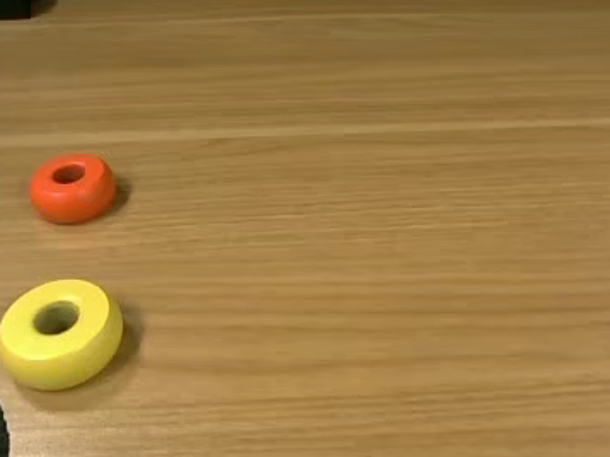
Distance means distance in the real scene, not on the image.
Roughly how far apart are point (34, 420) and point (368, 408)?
0.129m

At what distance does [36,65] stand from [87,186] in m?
0.194

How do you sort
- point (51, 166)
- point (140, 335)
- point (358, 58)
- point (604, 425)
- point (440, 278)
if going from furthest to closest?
point (358, 58)
point (51, 166)
point (440, 278)
point (140, 335)
point (604, 425)

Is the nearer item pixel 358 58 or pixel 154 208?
pixel 154 208

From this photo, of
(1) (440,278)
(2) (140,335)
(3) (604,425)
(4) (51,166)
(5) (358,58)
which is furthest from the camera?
(5) (358,58)

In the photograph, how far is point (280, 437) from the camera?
0.255 meters

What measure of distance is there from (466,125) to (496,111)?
0.094ft

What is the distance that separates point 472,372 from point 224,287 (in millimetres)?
118

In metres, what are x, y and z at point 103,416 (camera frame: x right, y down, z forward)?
(-0.078, 0.073, 0.263)

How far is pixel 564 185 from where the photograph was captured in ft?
1.203

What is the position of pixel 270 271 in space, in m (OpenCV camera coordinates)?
(-0.017, 0.020, 0.321)

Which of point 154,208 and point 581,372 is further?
point 154,208

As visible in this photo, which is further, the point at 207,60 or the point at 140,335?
the point at 207,60

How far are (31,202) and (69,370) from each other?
0.382 feet

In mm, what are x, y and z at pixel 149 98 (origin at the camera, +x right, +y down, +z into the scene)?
(-105, -88, 445)

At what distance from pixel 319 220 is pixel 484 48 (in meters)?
0.236

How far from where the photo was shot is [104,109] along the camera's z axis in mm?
436

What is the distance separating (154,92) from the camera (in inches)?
17.75

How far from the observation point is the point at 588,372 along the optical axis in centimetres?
27.3

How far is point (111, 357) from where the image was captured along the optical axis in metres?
0.284

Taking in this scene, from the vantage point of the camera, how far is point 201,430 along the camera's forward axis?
10.14 inches

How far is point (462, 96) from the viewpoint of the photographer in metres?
0.440

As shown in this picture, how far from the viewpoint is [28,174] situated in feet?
1.255
